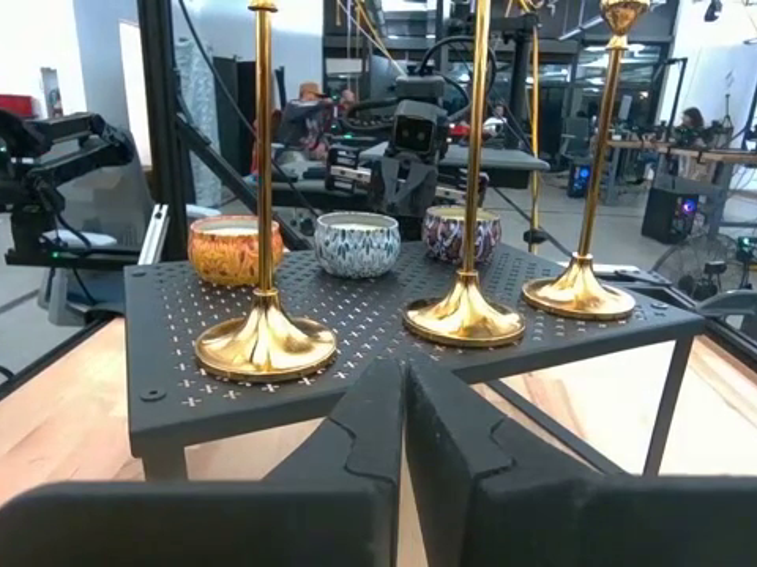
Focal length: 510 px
Question: I'd like the distance from the camera to the brass holder at (262, 347).
1. 23 cm
2. 16 cm
Answer: 1.

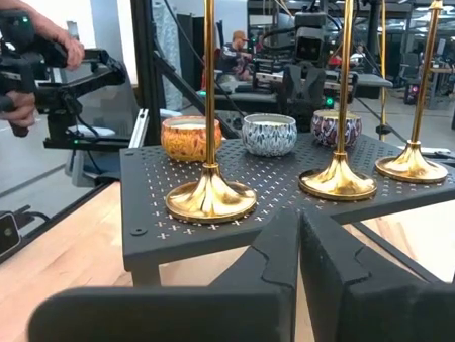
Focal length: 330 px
Question: I'd like the distance from the camera to the brass holder at (208, 200).
1. 23 cm
2. 39 cm
3. 8 cm
4. 13 cm
Answer: 1.

